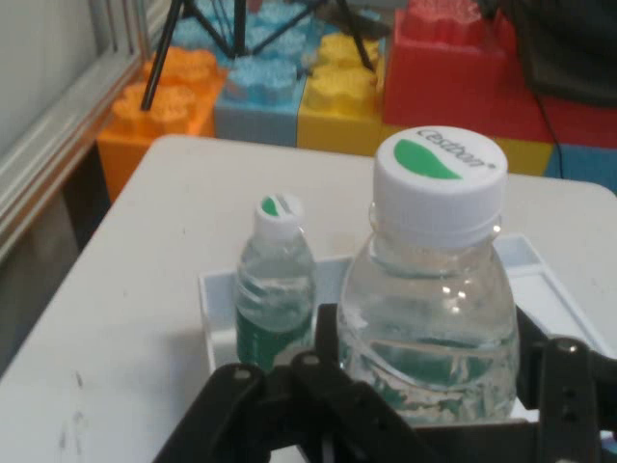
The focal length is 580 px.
The estimated depth of point (151, 291) from the camera is 0.564m.
The photo places point (521, 134) at a depth of 0.981m.
The depth of point (149, 337) is 0.523m.
The range from the camera to point (542, 306) is 0.479m.
The distance from the camera to point (512, 222) comes out to 0.677m.
The distance from the camera to point (115, 55) comes out to 1.050m.
